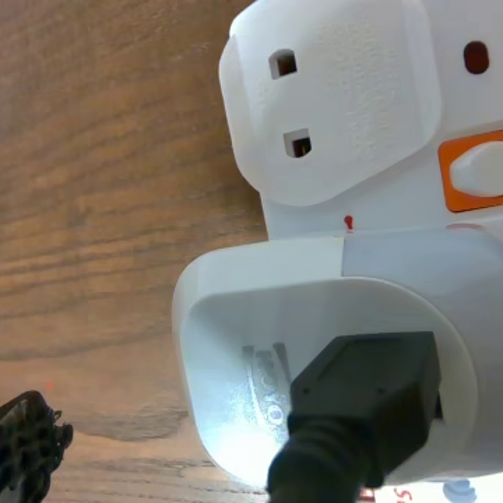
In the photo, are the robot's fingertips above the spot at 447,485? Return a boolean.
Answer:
true
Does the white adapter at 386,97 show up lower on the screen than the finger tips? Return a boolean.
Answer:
false
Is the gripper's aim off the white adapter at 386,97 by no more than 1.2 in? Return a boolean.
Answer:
false
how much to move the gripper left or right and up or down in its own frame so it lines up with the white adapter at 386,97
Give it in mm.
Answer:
26 right, then 61 up
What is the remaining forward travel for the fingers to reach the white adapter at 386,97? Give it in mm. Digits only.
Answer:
28
